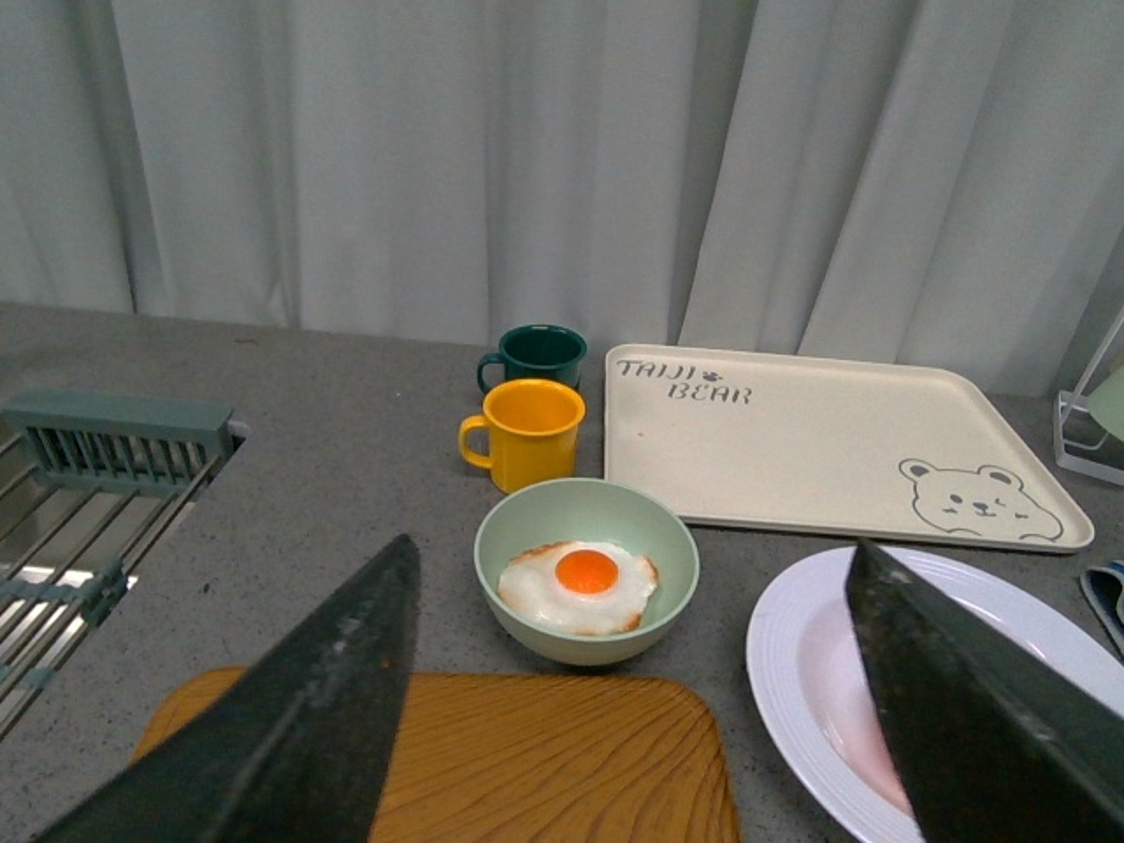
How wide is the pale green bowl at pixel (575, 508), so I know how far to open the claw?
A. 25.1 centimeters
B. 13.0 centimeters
B
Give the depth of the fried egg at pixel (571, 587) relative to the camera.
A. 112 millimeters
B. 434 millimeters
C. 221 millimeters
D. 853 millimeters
B
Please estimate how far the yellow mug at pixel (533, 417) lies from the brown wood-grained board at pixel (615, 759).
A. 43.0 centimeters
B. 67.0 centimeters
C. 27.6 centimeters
C
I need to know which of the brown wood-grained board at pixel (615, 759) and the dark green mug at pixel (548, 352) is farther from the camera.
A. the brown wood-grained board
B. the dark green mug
B
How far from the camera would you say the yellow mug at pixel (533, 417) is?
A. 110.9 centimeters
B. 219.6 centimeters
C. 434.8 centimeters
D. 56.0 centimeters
D
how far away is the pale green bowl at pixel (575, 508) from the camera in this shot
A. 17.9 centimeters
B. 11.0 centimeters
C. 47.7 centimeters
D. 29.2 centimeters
C
